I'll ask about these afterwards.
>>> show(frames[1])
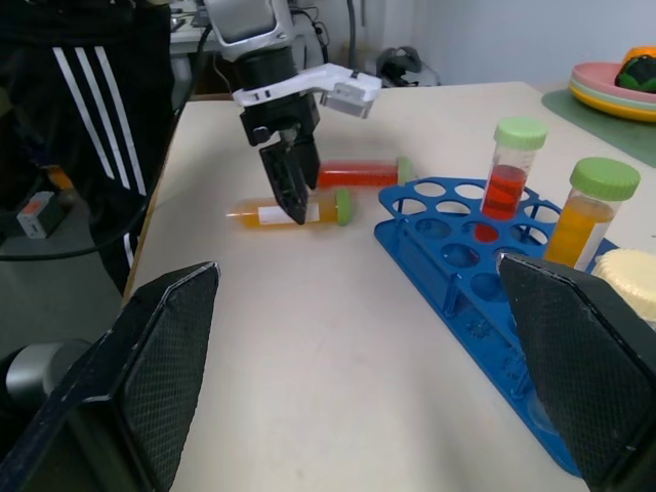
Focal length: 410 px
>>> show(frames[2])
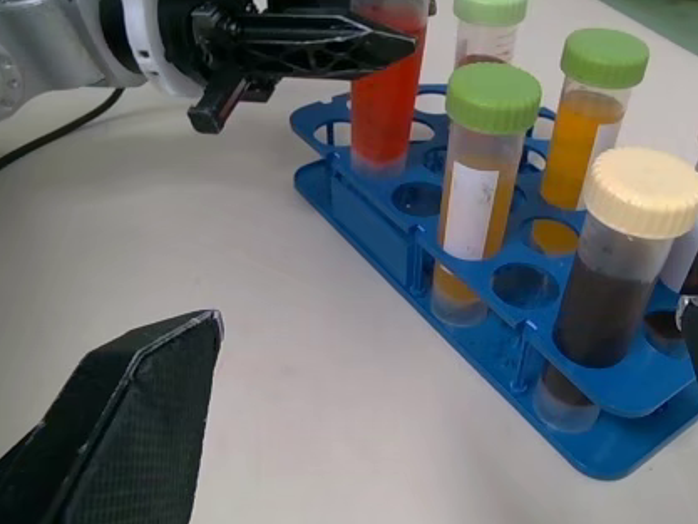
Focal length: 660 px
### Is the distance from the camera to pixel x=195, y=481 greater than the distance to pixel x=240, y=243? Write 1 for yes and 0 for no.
0

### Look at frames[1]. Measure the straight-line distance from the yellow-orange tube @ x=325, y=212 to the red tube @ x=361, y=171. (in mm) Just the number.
80

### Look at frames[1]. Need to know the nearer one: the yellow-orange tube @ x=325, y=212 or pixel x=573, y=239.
pixel x=573, y=239

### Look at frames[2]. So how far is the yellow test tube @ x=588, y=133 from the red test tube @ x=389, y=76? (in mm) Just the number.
89

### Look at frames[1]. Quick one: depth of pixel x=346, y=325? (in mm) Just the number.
296

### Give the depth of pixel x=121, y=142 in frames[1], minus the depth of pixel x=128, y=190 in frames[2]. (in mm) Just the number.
420

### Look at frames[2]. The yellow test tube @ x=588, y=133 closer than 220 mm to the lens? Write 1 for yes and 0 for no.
0

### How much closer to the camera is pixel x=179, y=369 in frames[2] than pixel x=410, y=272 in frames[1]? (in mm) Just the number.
243

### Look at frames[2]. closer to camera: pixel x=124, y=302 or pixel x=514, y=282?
pixel x=514, y=282

